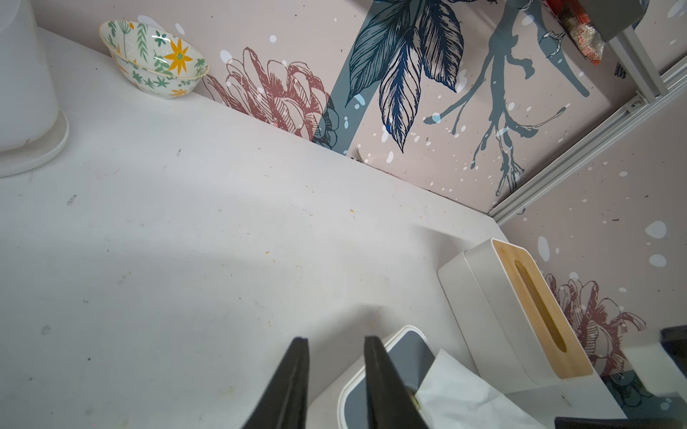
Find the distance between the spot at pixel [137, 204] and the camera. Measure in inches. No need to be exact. about 10 in
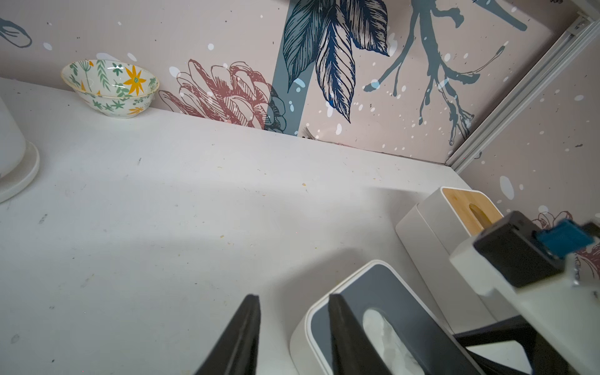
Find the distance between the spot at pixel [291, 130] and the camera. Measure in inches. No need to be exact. about 21 in
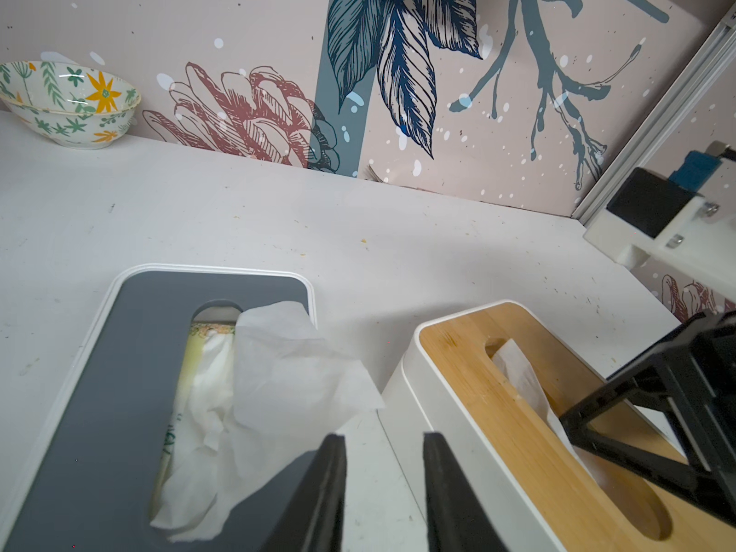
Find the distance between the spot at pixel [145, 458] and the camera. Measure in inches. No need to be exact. about 6 in
